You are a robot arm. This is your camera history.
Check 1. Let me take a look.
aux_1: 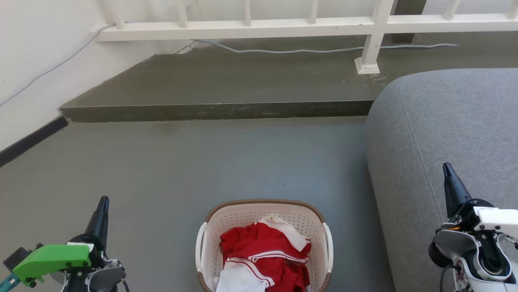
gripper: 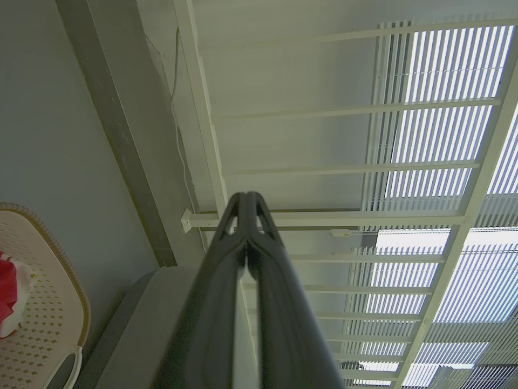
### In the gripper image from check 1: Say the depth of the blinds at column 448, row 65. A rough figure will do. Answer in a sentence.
The blinds at column 448, row 65 sit about 71 centimetres away.

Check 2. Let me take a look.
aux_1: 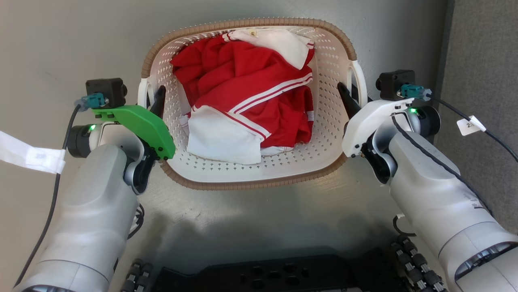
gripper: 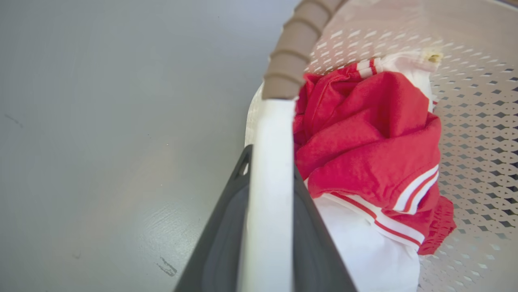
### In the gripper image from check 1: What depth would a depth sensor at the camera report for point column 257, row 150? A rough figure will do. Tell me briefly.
Approximately 99 centimetres.

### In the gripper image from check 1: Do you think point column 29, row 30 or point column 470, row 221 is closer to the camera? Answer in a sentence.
That would be point column 29, row 30.

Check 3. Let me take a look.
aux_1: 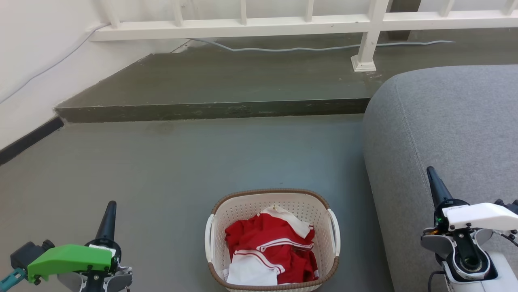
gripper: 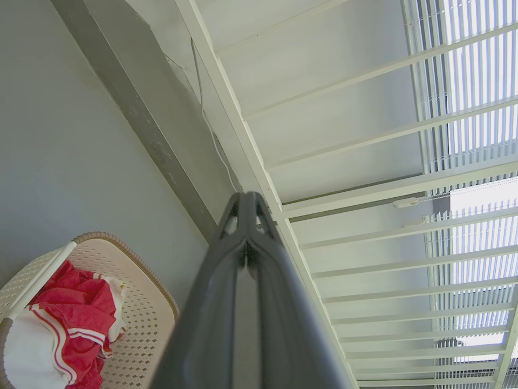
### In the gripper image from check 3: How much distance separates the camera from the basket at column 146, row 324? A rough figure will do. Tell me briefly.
Somewhere near 49 centimetres.

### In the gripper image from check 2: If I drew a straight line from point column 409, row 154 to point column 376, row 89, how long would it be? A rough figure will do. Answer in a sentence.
My estimate is 5 centimetres.

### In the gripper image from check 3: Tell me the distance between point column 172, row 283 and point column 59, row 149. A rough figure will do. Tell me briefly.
Around 42 centimetres, point to point.

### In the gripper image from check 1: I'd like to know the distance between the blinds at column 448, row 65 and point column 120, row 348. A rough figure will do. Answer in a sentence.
That's roughly 105 centimetres.

